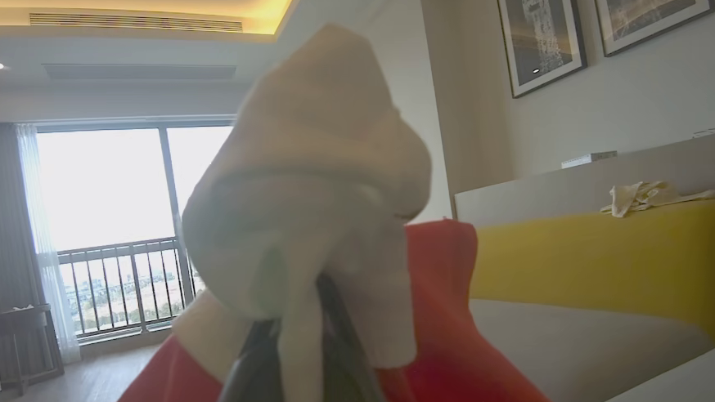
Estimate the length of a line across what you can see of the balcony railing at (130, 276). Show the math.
Real size ≈ 73.0 cm
Edge pixels: (126, 243), (137, 327)
Size in pixels = √((137 − 126)² + (327 − 243)²) = 85 px
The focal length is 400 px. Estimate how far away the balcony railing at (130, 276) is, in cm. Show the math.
Distance from the camera = focal length × real size / size in pixels = 400 × 73.0 / 85 = 343.5 cm
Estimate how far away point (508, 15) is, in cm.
215.6
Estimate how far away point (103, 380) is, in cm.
256.8
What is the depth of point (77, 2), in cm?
236.3
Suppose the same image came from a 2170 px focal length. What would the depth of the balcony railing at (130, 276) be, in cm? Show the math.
Distance from the camera = focal length × real size / size in pixels = 2170 × 73.0 / 85 = 1863.6 cm
